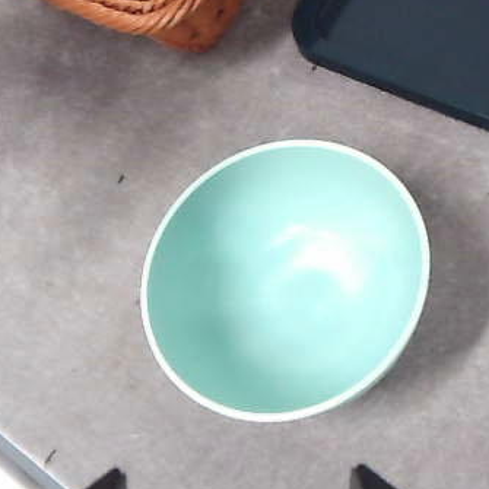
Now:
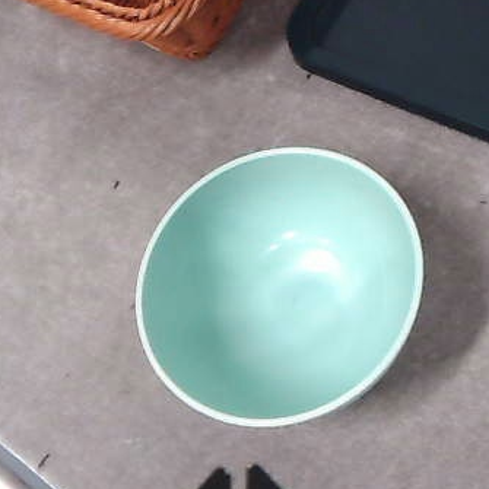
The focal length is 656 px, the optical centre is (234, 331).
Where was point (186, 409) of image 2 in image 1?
[192, 404]
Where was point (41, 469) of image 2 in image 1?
[48, 465]
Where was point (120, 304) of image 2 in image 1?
[125, 299]
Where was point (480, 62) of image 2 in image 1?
[487, 52]
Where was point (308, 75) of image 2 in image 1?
[313, 67]
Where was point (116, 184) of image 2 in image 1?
[120, 179]
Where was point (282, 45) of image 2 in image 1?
[287, 37]
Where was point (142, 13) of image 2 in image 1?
[146, 6]
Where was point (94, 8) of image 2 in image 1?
[97, 1]
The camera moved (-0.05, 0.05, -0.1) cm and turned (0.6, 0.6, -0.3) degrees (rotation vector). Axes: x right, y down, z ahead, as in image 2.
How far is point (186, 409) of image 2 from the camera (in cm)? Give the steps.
Match in image 1: (192, 404)
Lens distortion: small
Corrected for the turn = (192, 404) rotated by (-0.6, -0.6, 0.3) degrees = (185, 411)
Parallax in y = 411 − 409 = 2 px, too small to triangulate
Depth ≈ 32.3 cm
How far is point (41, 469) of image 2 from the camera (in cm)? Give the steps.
Match in image 1: (48, 465)
Lens distortion: small
Corrected for the turn = (48, 465) rotated by (-0.6, -0.6, 0.3) degrees = (39, 472)
Parallax in y = 472 − 469 = 3 px, too small to triangulate
Depth ≈ 33.8 cm
